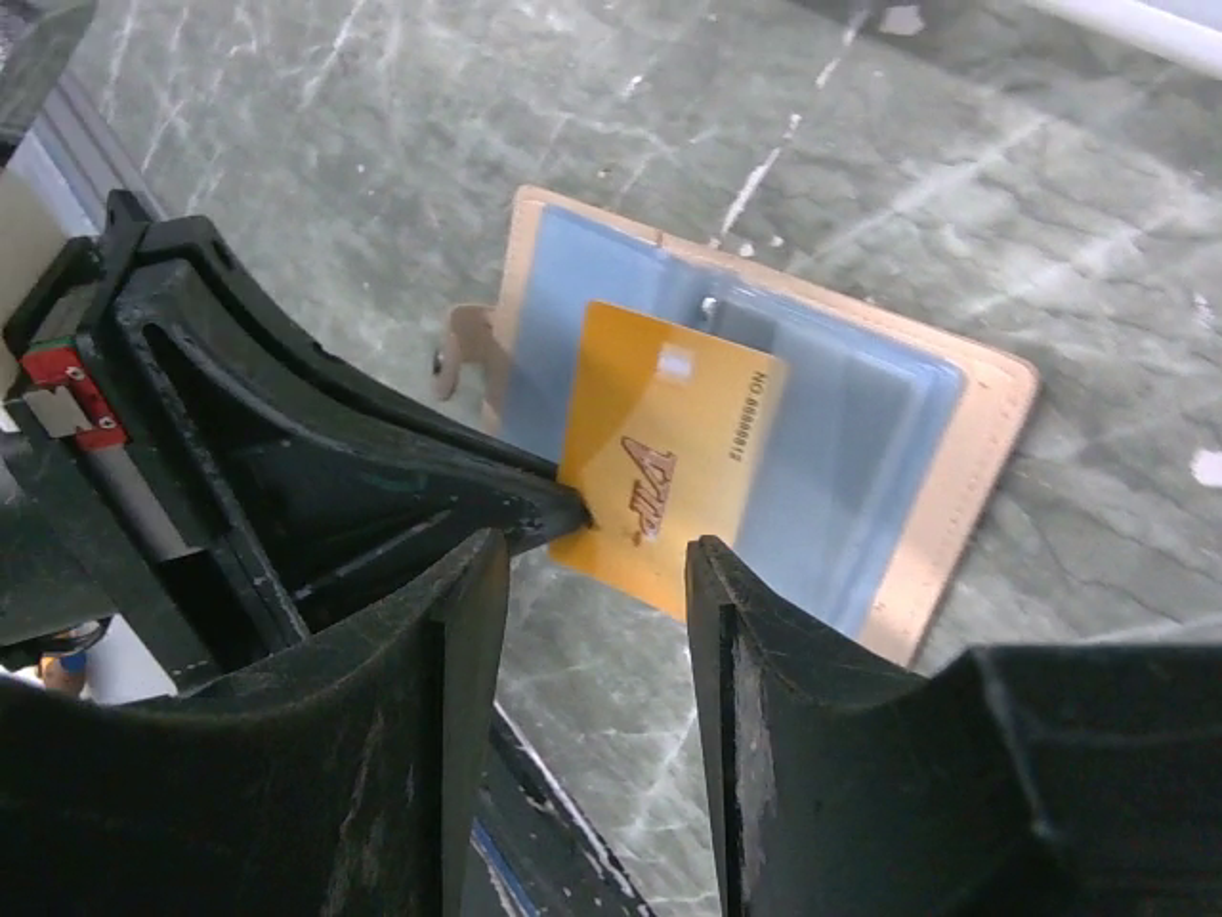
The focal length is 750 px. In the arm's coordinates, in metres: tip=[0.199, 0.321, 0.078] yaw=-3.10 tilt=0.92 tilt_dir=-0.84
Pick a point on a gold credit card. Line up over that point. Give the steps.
Gold credit card: pixel (673, 405)
Spot straight below the gripper: (759, 481)
Offset right in the picture ≈ -0.020 m
Offset up in the picture ≈ 0.019 m
Picture right, in the arm's axes = (cos(yaw), sin(yaw)) = (cos(-3.10), sin(-3.10)) = (-0.999, -0.042)
Picture up, in the arm's axes = (-sin(yaw), cos(yaw)) = (0.042, -0.999)
Move = offset right × picture right + offset up × picture up = -0.020 × (-0.999, -0.042) + 0.019 × (0.042, -0.999) = (0.021, -0.018) m
Goal = tip + move = (0.199, 0.321) + (0.021, -0.018) = (0.220, 0.303) m
Length of the move = √(0.021² + (-0.018)²) = 0.028 m
Already lined up (within 0.02 m)? 0.028 ≥ 0.02, so no
